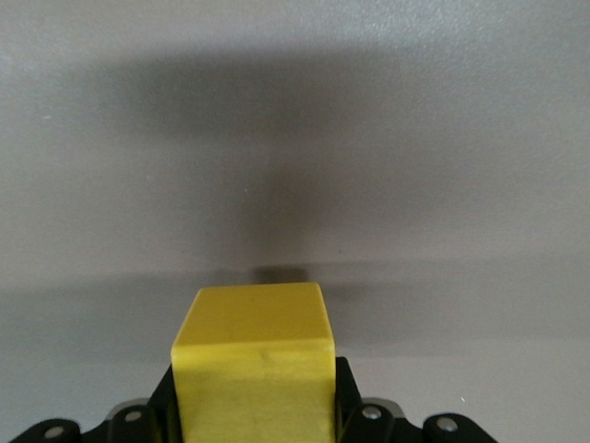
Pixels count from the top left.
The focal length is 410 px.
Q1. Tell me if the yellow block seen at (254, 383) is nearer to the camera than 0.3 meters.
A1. Yes

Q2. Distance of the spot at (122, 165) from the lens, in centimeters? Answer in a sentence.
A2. The spot at (122, 165) sits 17.4 centimeters from the camera.

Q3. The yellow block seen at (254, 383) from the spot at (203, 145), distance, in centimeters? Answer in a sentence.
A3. The actual distance between the yellow block seen at (254, 383) and the spot at (203, 145) is close to 9.6 centimeters.

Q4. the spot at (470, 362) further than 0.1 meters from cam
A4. Yes

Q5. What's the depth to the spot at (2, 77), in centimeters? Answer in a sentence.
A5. Measured from the camera, the spot at (2, 77) is 16.4 centimeters away.

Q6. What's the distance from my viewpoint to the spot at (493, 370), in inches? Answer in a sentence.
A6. Relative to the camera, the spot at (493, 370) sits at a depth of 7.8 inches.

